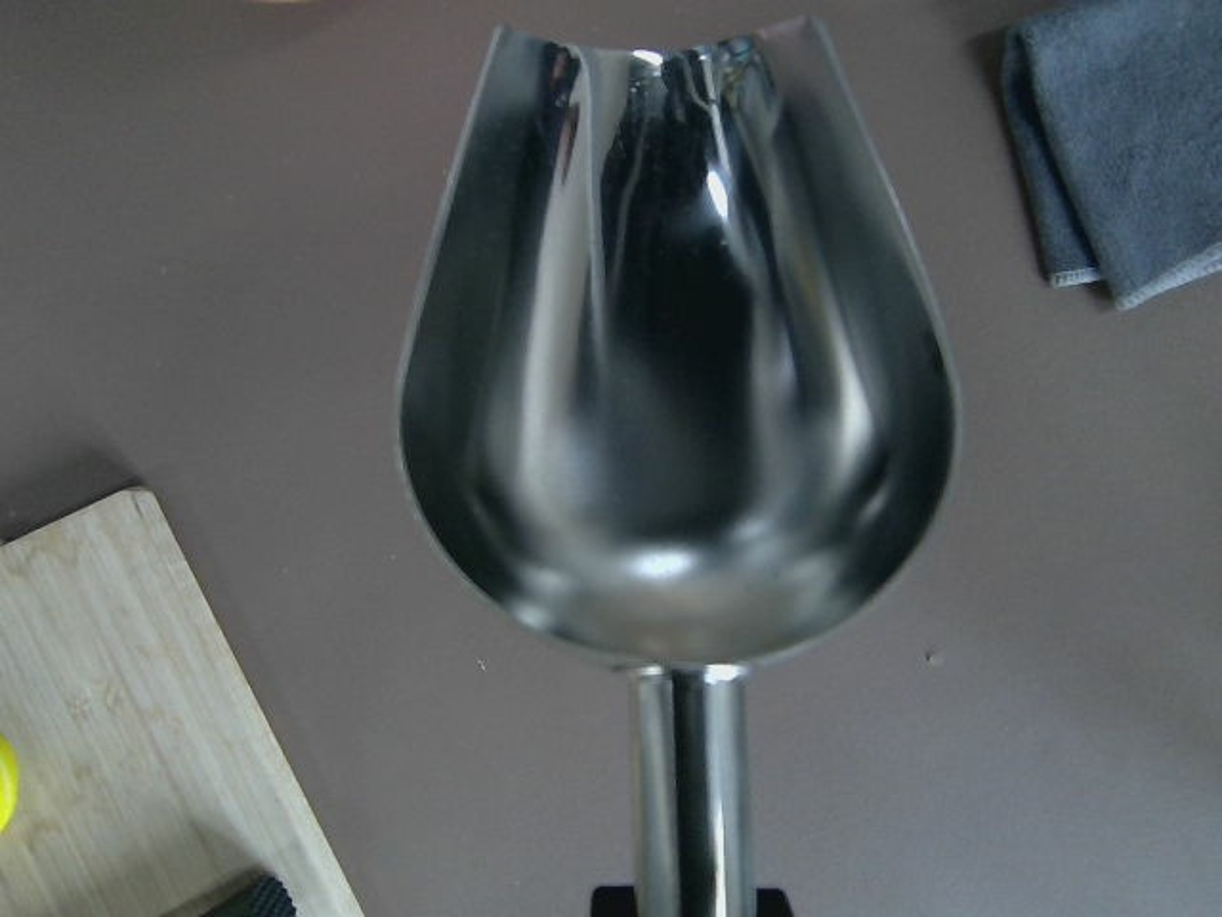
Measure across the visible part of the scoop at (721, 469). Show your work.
Physical size ≈ 8.5 cm
Edge pixels: (408, 479), (950, 462)
Apparent size = √((950 − 408)² + (479 − 462)²) = 542 px
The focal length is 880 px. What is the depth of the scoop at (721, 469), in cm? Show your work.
Depth = focal length × physical size ÷ apparent size = 880 × 8.5 ÷ 542 = 13.8 cm
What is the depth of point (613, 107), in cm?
13.2
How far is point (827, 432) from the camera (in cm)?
13.3
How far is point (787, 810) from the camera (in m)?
0.386
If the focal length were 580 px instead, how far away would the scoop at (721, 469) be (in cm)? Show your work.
Depth = focal length × physical size ÷ apparent size = 580 × 8.5 ÷ 542 = 9.1 cm
